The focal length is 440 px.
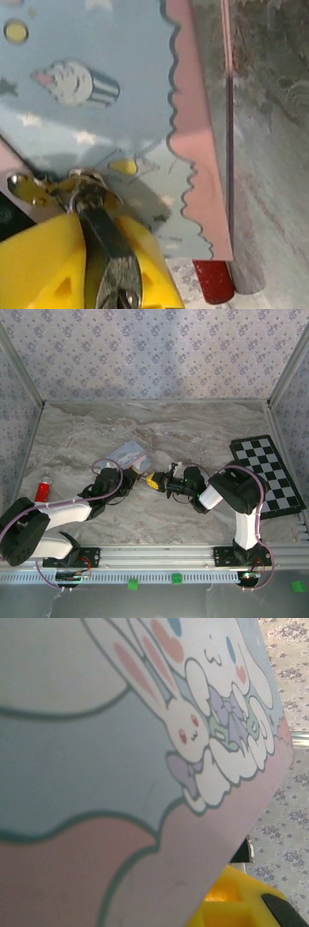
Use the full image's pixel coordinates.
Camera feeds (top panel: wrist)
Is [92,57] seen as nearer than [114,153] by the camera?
Yes

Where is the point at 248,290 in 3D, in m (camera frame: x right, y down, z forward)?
(0.096, 0.139, 0.441)

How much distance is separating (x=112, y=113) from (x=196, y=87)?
0.075 ft

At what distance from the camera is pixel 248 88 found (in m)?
0.247

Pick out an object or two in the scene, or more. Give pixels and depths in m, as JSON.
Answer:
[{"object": "pale blue cartoon tin", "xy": [49, 36], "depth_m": 0.092}, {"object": "small metal key", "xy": [109, 257], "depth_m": 0.111}]

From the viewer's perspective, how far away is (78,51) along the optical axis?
9.5cm

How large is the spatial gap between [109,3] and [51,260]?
2.77 inches

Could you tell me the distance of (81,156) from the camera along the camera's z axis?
0.126m

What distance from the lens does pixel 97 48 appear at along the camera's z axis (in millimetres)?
94

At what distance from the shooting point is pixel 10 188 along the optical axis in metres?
0.140

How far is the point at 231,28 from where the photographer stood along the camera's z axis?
0.247 meters

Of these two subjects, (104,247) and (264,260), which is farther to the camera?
(264,260)

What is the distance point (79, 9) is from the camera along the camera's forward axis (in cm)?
8.7

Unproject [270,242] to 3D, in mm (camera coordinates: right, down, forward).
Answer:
(80, 61, 299)

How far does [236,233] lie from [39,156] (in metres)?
0.316

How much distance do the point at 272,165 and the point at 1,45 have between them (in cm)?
18.2

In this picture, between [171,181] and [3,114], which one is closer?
[3,114]

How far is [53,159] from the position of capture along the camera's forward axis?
129mm
